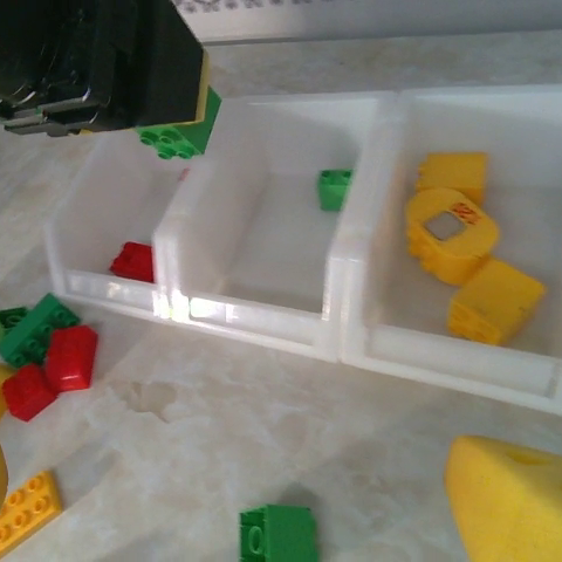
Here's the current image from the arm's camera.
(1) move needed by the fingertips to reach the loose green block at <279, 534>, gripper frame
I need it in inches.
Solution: right by 1.1 inches, down by 5.8 inches and forward by 3.5 inches
